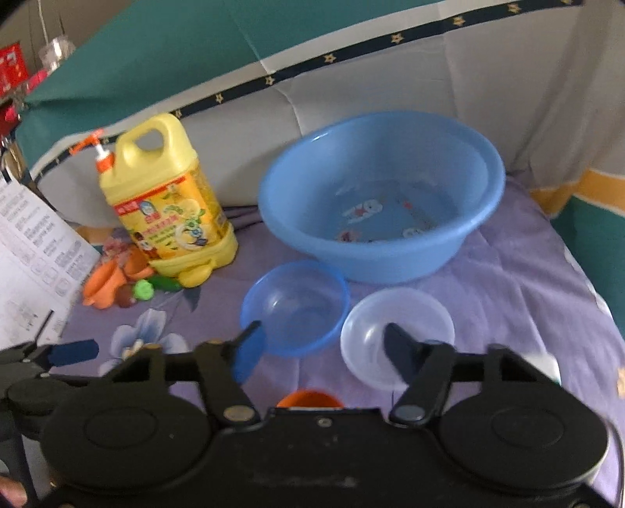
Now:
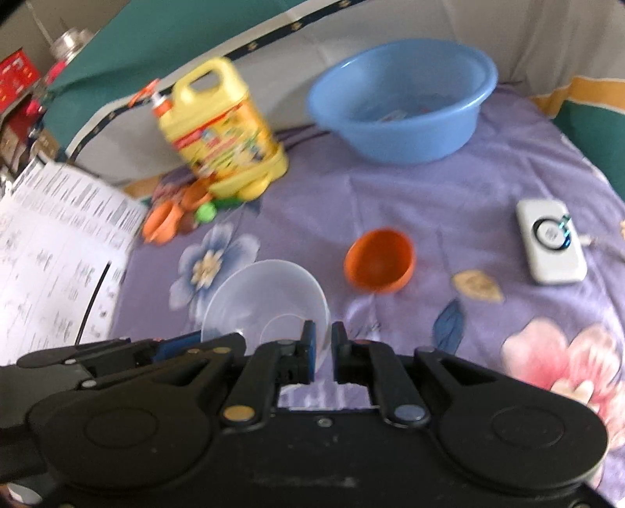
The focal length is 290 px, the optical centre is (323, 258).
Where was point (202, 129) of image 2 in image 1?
[141, 200]
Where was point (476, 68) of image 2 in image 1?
[479, 163]
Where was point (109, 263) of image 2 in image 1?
[52, 310]
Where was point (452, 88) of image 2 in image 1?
[443, 179]
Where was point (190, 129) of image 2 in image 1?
[129, 196]
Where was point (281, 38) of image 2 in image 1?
[252, 93]
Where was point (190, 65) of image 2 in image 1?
[149, 112]
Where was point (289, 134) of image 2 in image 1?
[244, 211]
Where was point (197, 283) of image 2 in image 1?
hidden
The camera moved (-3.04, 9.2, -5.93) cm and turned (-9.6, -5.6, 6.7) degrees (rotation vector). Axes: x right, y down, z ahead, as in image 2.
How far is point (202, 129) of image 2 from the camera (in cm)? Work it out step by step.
Same point in image 1: (141, 200)
Lens distortion: too large to triangulate
Depth by eye: about 37.9 cm
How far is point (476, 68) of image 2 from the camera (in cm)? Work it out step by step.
Same point in image 1: (479, 163)
Lens distortion: too large to triangulate
Depth by eye: about 30.1 cm
